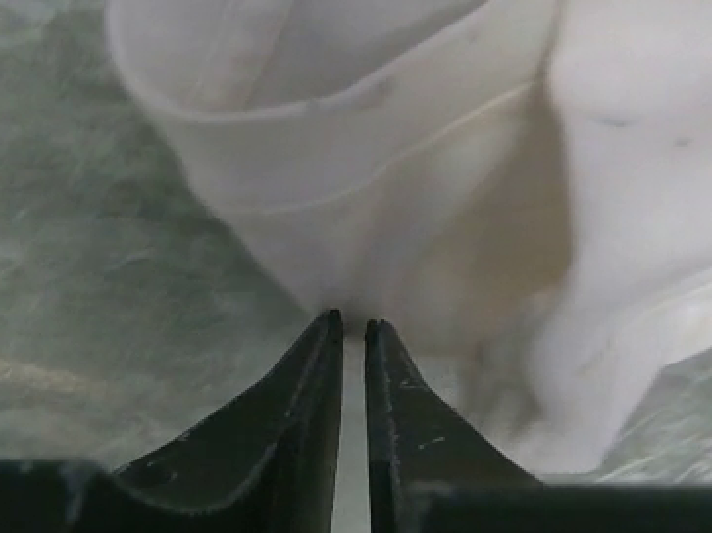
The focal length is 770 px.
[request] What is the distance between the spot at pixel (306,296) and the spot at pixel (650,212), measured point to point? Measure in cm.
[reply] Just about 6.7 cm.
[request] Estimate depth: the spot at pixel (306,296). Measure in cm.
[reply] Around 15.3 cm.
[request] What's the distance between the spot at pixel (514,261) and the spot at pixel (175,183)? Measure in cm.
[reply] Around 6.7 cm, point to point.
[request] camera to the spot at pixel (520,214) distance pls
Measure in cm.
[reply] The spot at pixel (520,214) sits about 14.5 cm away.
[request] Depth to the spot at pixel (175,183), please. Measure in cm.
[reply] Approximately 13.3 cm.
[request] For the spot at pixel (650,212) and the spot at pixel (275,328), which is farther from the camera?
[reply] It's the spot at pixel (275,328).
